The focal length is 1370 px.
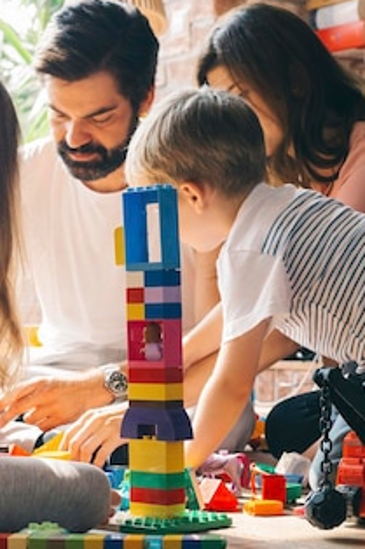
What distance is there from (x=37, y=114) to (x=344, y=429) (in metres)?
1.98

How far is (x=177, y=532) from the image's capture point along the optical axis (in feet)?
6.17

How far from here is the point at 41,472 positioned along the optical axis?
1919mm

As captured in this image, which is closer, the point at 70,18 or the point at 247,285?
the point at 247,285

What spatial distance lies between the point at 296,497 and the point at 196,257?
2.05 ft

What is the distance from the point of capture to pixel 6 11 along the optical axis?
400 cm

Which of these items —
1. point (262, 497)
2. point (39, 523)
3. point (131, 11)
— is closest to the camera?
point (39, 523)

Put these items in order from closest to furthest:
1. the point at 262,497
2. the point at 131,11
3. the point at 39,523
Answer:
the point at 39,523
the point at 262,497
the point at 131,11

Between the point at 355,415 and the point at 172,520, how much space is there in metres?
0.34

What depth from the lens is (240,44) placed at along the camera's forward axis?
95.0 inches

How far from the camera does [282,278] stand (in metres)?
2.02

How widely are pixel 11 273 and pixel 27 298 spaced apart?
3.38 ft

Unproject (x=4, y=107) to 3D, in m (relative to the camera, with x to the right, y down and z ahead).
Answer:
(-0.26, -0.25, 2.04)

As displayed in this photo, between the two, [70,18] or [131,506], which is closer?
[131,506]

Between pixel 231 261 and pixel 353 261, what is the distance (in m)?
0.18

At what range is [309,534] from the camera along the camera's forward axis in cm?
201

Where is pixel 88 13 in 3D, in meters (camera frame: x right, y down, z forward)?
(-0.19, -0.51, 2.72)

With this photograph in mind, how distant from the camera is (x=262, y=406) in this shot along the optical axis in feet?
12.5

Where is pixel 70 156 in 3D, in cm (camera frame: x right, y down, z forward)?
(-23, -24, 277)

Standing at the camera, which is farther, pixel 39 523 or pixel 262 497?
pixel 262 497

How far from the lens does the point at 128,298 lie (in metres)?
1.93

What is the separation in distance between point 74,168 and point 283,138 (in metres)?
0.52

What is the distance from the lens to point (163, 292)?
6.21 feet
